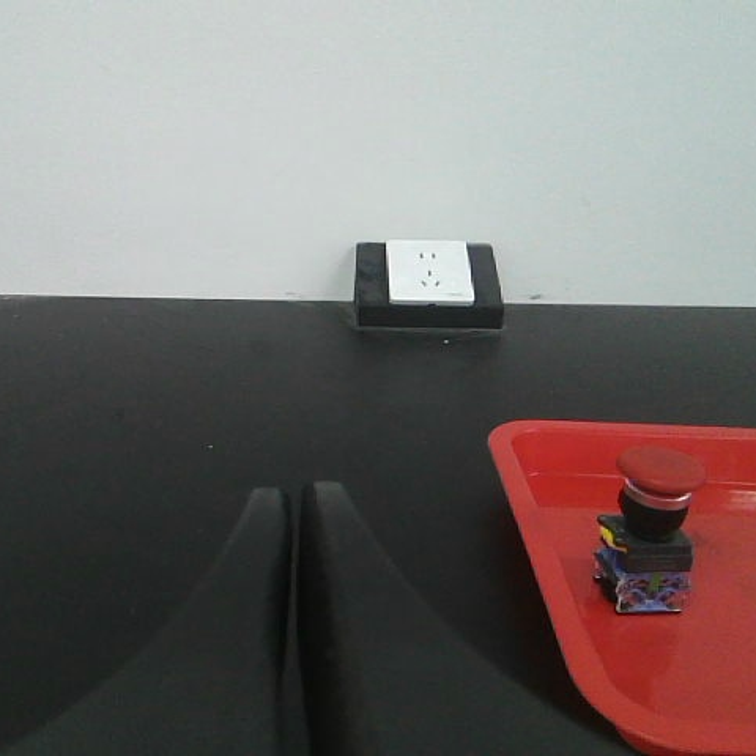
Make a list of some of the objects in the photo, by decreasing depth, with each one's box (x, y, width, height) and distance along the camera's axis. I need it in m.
- white power outlet: [386, 239, 90, 68], 0.815 m
- red emergency stop button: [617, 446, 89, 50], 0.366 m

